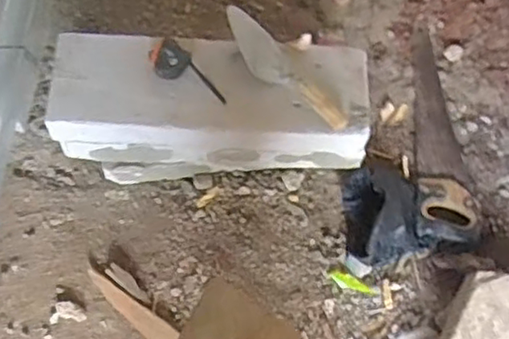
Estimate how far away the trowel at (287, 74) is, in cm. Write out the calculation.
Opposite edges: (228, 6), (344, 128)
Real size ≈ 30.7 cm
Size in the image = √((344 − 228)² + (128 − 6)²) = 168 px
Focal length ≈ 630 px
Depth = focal length × real size / size in the image = 630 × 30.7 / 168 = 115.1 cm
